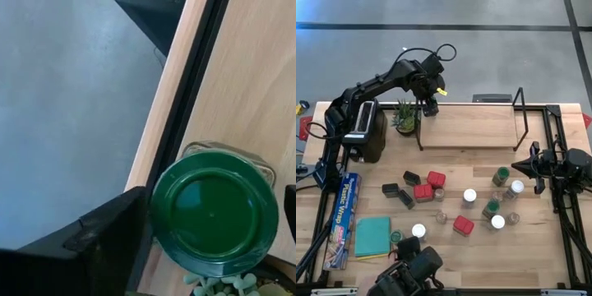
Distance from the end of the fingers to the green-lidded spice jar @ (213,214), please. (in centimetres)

2.1 cm.

